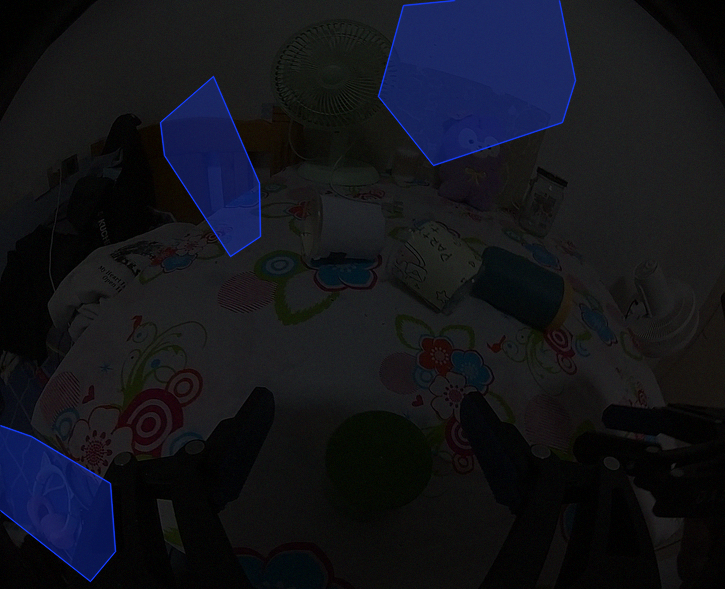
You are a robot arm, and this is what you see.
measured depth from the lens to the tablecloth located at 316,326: 22.5cm
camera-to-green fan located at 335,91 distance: 33.1cm
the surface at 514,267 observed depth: 25.3cm
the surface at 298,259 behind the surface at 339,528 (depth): 17.1cm
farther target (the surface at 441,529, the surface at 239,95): the surface at 239,95
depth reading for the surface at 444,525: 12.4cm
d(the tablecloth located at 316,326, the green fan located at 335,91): 37.8cm
